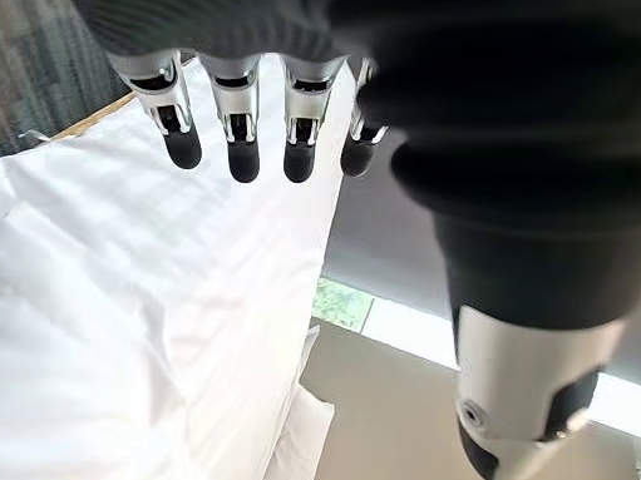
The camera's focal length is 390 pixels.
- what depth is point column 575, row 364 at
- 6.6 cm
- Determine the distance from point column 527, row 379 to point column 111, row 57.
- 10.7 cm
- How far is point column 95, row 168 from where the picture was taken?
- 41.6 cm
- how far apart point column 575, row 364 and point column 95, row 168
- 46.1 cm
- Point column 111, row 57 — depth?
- 8.7 cm
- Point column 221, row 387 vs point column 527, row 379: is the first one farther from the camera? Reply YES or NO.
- YES
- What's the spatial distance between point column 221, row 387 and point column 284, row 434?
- 105.7 cm
